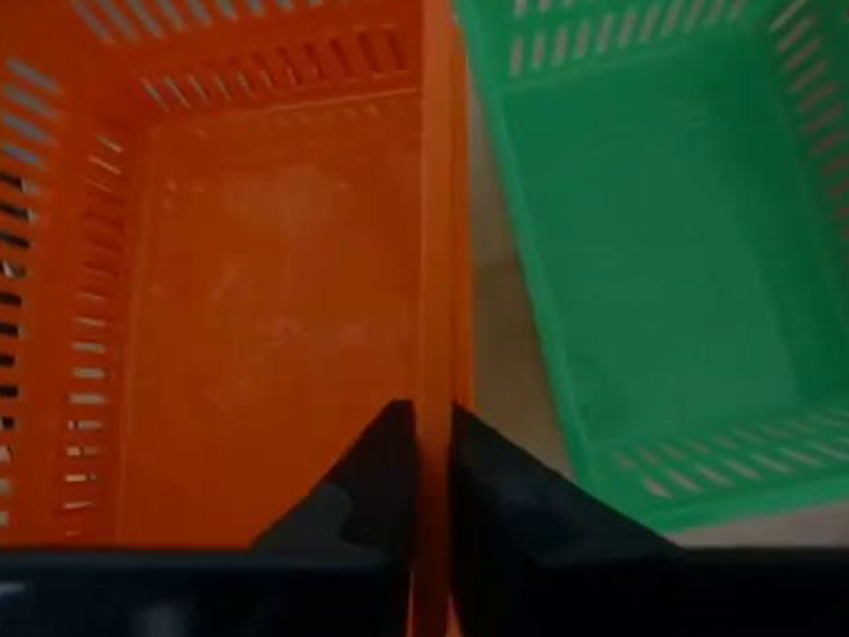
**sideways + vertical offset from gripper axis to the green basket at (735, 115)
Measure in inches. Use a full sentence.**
The gripper should go 7.3 in to the right and 2.0 in up.

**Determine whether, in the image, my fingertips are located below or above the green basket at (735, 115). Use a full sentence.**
The fingertips appear below the green basket at (735, 115) in the image.

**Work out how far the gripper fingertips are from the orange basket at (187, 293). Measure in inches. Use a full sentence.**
Measured from the fingertips, the orange basket at (187, 293) is 4.9 in away.

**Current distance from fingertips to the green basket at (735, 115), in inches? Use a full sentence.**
Right now, the green basket at (735, 115) is 12.7 in from the gripper tips.

